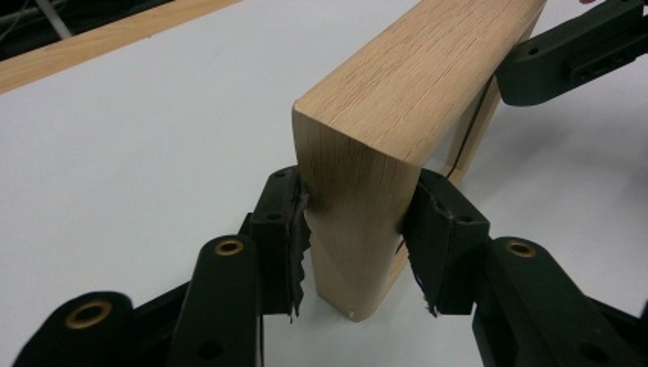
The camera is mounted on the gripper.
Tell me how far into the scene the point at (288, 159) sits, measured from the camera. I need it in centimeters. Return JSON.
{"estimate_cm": 22.5}

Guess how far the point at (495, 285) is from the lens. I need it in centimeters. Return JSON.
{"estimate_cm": 6.5}

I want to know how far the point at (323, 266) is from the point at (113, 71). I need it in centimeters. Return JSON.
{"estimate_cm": 27.2}

